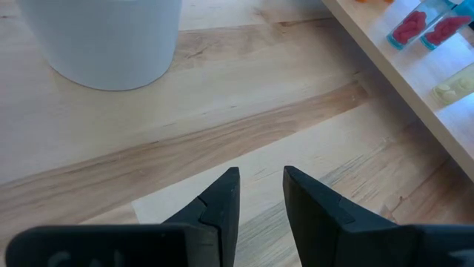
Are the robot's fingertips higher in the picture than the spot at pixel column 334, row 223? yes
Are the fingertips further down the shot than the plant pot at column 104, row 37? yes
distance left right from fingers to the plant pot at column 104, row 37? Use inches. left by 3 in
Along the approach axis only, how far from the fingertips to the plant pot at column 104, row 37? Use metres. 0.04 m
